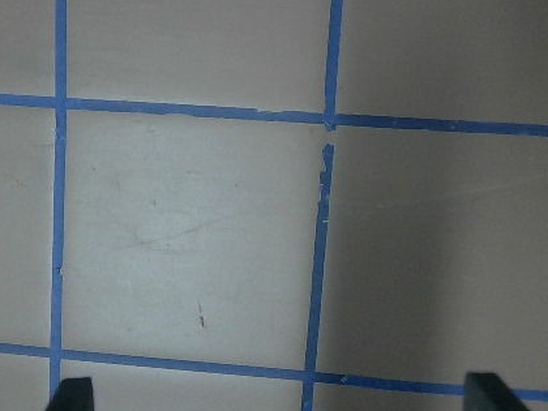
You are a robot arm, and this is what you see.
the spot at pixel (295, 283) depth (from camera): 55.2 cm
distance between the spot at pixel (29, 345) and the spot at pixel (295, 283): 25.9 cm
depth to the spot at pixel (195, 295): 55.5 cm
the spot at pixel (462, 270) camera range: 54.9 cm
